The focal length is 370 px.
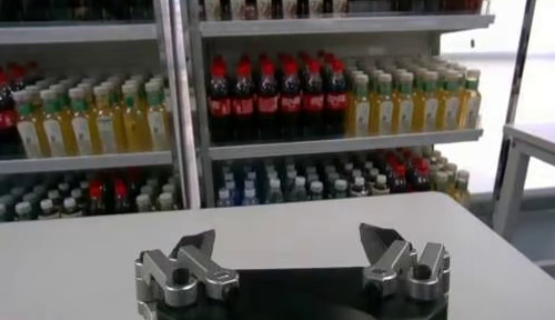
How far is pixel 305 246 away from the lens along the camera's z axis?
49.6 cm

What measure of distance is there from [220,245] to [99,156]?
733mm

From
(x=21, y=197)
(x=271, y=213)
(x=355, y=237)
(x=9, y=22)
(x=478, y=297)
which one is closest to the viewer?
(x=478, y=297)

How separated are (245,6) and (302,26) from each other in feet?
0.56

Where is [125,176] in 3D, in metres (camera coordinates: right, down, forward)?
(-0.506, 0.054, 1.232)

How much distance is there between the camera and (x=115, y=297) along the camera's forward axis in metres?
0.41

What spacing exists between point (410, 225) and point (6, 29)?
1.09 metres

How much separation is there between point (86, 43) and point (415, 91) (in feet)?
3.74

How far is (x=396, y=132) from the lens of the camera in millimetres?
1171

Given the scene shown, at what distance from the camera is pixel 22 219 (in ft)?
3.65

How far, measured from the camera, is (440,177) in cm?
121.2

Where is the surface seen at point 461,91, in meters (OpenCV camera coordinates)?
(0.585, -0.217, 1.159)

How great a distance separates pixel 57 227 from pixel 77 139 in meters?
0.59

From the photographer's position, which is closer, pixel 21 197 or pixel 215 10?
pixel 215 10

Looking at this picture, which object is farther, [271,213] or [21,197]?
[21,197]

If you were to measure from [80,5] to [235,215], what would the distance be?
0.81 m

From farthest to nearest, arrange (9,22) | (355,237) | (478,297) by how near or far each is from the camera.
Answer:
(9,22)
(355,237)
(478,297)

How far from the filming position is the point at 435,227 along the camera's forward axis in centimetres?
53.2

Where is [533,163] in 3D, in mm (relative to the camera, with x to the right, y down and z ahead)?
(1461, 22, 2071)

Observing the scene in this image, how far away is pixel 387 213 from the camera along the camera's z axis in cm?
57.0

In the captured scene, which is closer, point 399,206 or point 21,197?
point 399,206

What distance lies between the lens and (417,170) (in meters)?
1.20

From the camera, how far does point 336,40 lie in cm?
138.6
